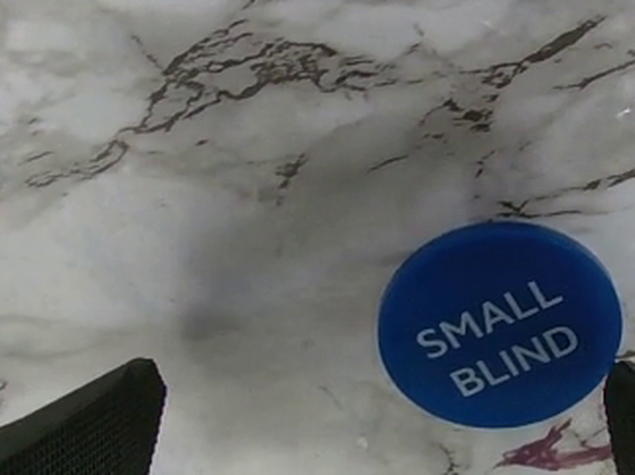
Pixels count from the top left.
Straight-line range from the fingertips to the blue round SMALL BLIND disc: 26 millimeters.
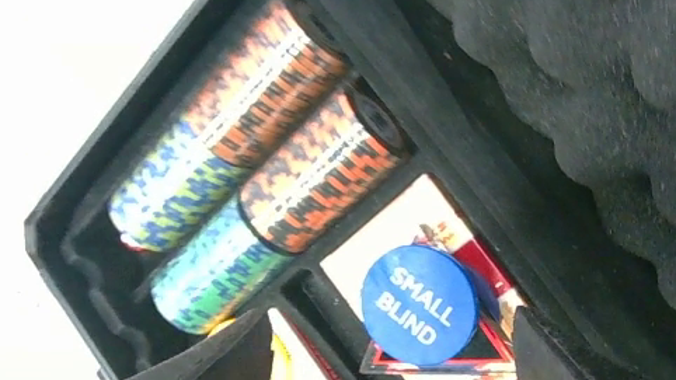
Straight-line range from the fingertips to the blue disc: 64 millimeters.
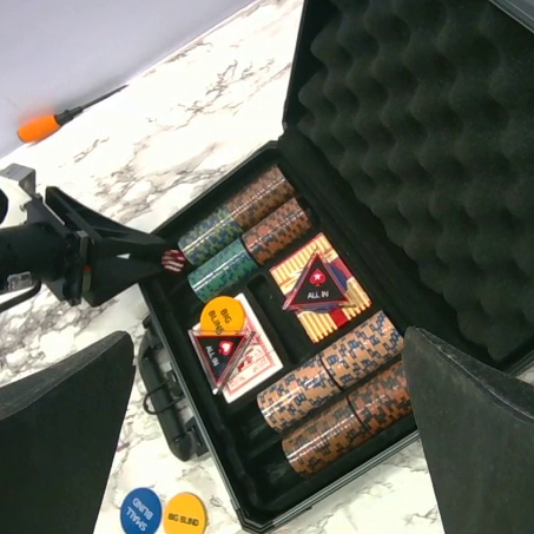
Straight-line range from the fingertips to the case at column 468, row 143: 227 millimeters.
